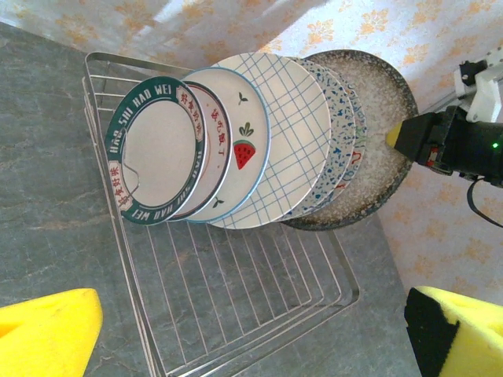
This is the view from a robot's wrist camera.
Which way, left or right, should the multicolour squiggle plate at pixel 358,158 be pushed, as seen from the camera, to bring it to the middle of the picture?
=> left
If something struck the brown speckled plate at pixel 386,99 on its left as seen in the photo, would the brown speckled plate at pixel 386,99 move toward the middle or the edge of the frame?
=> the edge
